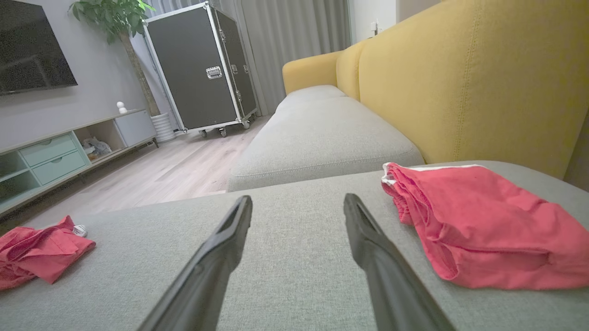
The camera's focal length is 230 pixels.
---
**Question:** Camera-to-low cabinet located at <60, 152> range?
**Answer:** Roughly 1.73 m from the viewpoint.

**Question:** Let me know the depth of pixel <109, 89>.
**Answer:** I'd say 2.60 m.

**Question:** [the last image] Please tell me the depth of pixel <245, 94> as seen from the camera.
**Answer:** Pixel <245, 94> sits about 2.88 m away.

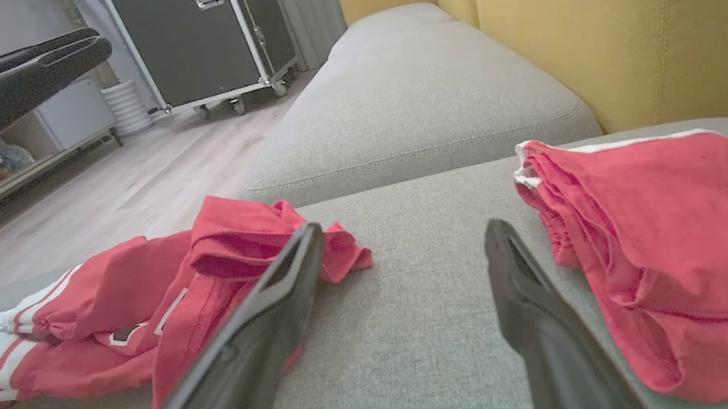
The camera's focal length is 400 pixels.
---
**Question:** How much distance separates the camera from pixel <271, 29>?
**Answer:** Somewhere near 2.81 m.

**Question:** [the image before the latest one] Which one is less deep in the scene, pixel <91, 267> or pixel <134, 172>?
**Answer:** It looks like pixel <91, 267> is nearer.

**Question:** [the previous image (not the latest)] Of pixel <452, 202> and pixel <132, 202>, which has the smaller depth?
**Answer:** Closer: pixel <452, 202>

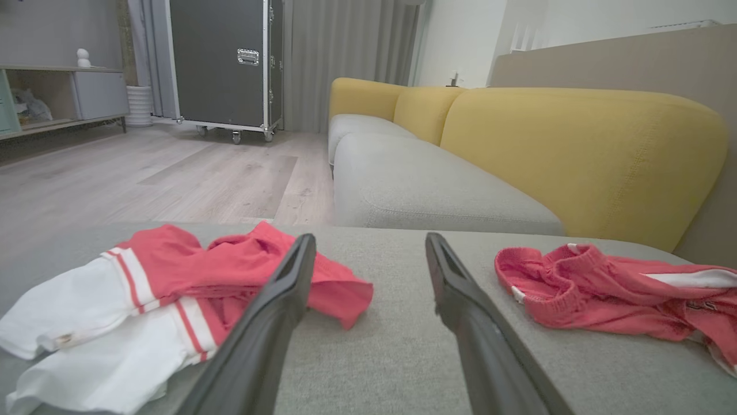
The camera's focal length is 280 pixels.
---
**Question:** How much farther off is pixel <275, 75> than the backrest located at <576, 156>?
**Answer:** It's 1.81 m farther away.

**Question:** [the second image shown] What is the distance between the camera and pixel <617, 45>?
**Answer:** 0.49 m from the camera.

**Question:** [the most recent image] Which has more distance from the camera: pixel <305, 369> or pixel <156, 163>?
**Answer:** Pixel <156, 163> sits farther back.

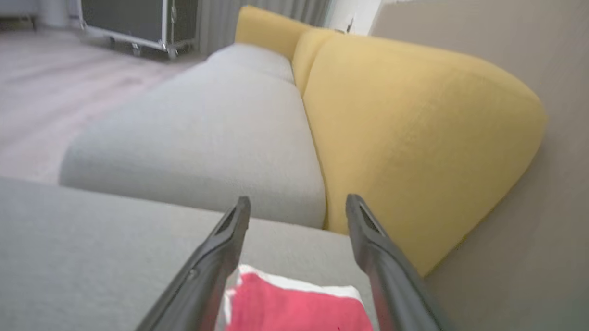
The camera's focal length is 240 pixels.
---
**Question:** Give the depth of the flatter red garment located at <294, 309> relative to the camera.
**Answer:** The depth is 0.20 m.

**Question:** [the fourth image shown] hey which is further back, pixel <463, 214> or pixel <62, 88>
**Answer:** It would be pixel <62, 88>.

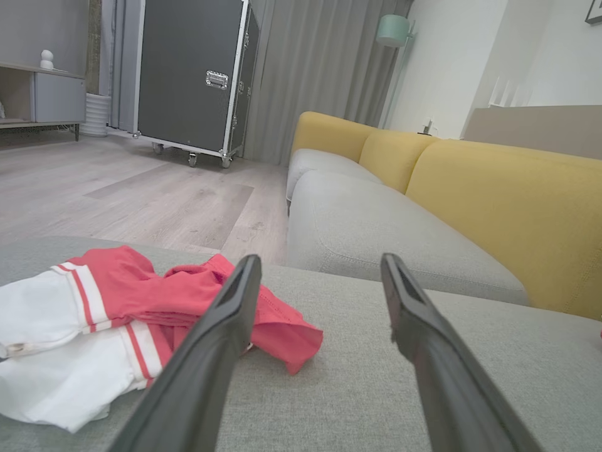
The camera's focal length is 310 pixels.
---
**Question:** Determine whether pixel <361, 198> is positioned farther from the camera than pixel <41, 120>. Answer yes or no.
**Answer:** No.

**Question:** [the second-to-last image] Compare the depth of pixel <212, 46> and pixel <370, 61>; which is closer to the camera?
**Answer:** Pixel <370, 61>, it seems.

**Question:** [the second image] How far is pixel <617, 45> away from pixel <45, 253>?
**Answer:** It comes to 1.90 m.

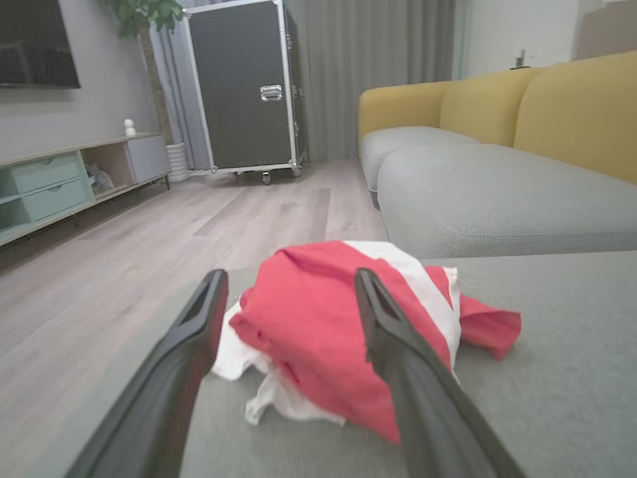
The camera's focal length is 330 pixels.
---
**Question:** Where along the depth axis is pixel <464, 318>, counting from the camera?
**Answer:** I'd say 0.27 m.

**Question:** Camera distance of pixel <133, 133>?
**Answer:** Roughly 2.56 m from the viewpoint.

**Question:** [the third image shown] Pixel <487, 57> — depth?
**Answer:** The depth is 1.75 m.

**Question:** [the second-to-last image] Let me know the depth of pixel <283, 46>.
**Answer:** 3.29 m.

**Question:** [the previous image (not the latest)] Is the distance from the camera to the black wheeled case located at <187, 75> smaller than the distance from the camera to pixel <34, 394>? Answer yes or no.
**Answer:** No.

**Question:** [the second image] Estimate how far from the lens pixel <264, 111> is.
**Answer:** Maybe 2.54 m.

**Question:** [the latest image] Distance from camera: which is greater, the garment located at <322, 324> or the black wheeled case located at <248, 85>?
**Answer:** The black wheeled case is further.

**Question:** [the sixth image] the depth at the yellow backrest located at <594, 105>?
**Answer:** Approximately 1.07 m.

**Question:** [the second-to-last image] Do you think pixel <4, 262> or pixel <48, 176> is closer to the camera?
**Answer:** Looks like pixel <4, 262>.

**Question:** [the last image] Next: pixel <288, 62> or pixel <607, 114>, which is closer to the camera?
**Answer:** It looks like pixel <607, 114> is nearer.

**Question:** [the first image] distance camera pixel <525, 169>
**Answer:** Depth: 0.37 m.

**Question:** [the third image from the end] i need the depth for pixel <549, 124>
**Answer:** The camera is 0.45 m from pixel <549, 124>.

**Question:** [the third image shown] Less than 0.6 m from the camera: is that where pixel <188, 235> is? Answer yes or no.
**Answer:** Yes.

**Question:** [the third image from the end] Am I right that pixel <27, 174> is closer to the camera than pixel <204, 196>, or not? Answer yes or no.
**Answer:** No.

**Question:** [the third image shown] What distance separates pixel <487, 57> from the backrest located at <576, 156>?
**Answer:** 1.31 m or so.

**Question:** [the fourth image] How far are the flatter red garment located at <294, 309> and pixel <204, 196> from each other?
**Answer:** That's roughly 0.35 m.

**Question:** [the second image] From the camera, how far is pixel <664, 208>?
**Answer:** Roughly 0.18 m.

